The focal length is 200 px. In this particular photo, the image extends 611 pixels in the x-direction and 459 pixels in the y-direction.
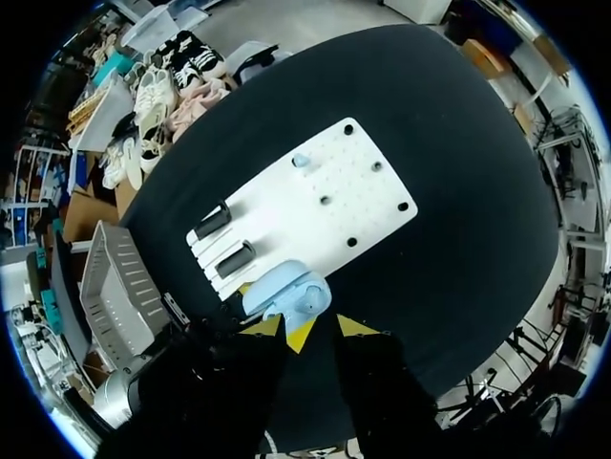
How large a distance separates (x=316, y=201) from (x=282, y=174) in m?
0.06

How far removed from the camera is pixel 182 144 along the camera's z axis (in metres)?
0.27

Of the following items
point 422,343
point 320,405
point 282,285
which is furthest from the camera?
point 320,405

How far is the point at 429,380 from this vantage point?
0.847 feet

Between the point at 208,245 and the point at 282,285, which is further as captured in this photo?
the point at 208,245

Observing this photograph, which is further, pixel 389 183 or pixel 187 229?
pixel 187 229

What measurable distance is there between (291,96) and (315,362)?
0.41 meters

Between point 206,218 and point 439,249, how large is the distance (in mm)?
321

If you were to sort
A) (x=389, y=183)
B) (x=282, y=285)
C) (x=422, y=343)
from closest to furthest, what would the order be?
(x=282, y=285)
(x=389, y=183)
(x=422, y=343)

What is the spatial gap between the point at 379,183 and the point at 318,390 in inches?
13.44

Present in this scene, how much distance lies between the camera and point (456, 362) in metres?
0.25

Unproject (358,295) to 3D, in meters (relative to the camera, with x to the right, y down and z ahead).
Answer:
(0.065, 0.075, 0.259)

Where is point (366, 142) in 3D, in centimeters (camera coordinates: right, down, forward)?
(7.3, -12.6, 23.4)

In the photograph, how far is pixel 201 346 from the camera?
126 millimetres

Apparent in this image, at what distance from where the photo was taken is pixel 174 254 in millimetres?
282

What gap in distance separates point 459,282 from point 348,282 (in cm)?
18.1

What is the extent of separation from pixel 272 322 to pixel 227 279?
193 millimetres

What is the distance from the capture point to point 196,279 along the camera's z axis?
0.920ft

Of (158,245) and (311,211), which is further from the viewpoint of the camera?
(158,245)

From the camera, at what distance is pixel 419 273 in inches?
9.80

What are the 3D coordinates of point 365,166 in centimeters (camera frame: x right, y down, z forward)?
(7.0, -9.3, 23.7)

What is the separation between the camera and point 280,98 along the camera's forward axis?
0.25m

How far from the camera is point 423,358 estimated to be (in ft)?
0.84
